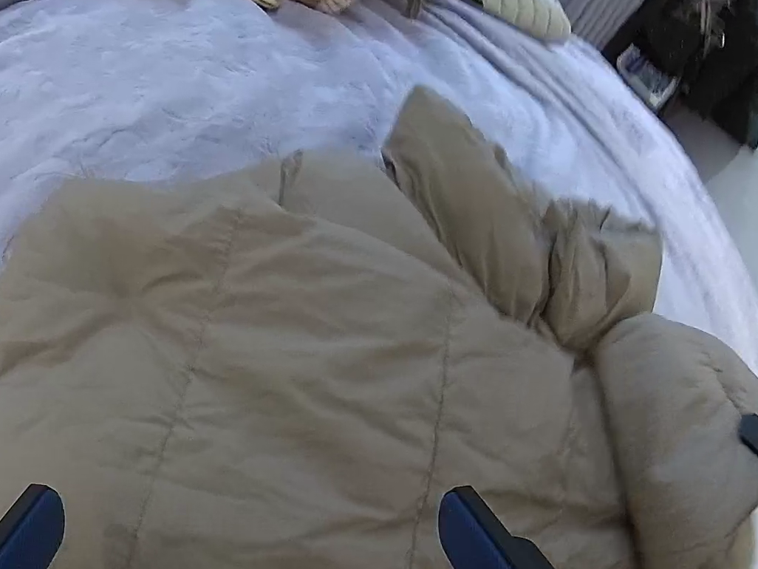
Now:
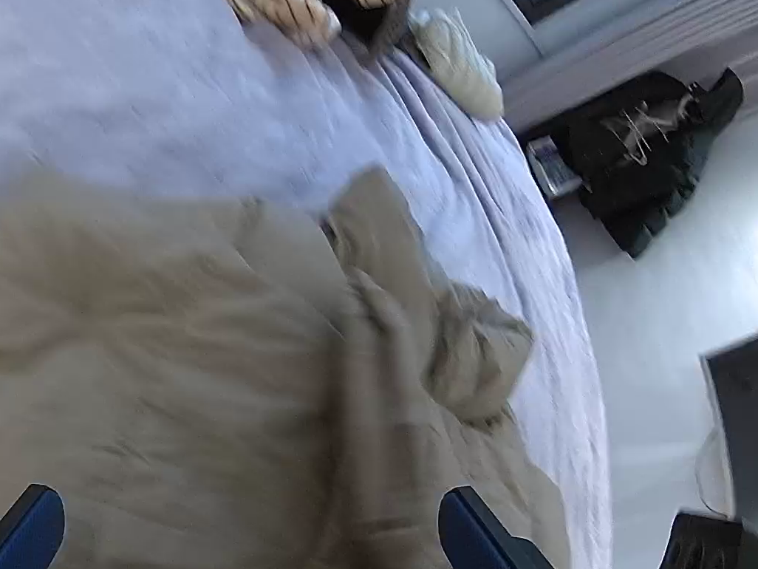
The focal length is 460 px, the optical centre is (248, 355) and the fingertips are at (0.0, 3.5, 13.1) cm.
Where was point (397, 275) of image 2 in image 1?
[474, 190]
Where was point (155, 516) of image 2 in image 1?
[206, 485]
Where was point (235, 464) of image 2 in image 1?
[297, 419]
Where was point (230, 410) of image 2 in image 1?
[284, 360]
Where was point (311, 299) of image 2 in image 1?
[366, 228]
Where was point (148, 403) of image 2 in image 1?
[193, 368]
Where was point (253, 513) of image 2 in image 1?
[327, 471]
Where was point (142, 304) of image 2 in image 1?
[174, 273]
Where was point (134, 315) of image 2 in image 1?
[168, 284]
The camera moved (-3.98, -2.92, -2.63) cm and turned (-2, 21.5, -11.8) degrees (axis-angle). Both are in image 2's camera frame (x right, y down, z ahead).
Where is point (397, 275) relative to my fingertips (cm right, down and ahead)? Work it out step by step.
Same point in image 1: (474, 190)
Lens distortion: too large to triangulate
Depth ≈ 26.6 cm
Right of the camera ≈ 9.0 cm
Down from the camera ≈ -4.9 cm
From the fingertips = (right, down, depth) - fingertips = (9.0, -4.9, 26.6) - (0.0, 3.5, 13.1) = (9.0, -8.4, 13.5) cm
Between the fingers? no
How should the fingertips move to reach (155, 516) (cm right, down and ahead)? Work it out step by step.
Same point in image 1: (206, 485)
Lens distortion: small
Corrected for the turn = (206, 485) rotated by (2, -21.5, 11.8) degrees = (-10, 451)
Shift in x = -10 - 155 = -165 px
Pixels from centre = -10 - 248 = -258 px
Depth = (focal length * move right - pixels from centre * move ahead) / shift = (460 * (-3.98) - (-258) * (-2.63)) / (-165) = (-1830.8 - 678.54) / (-165) = -2509.34 / (-165) = 15.2 cm
Right of the camera ≈ -3.3 cm
Down from the camera ≈ 5.6 cm
From the fingertips = (right, down, depth) - fingertips = (-3.3, 5.6, 15.2) - (0.0, 3.5, 13.1) = (-3.3, 2.1, 2.1) cm
Between the fingers? no
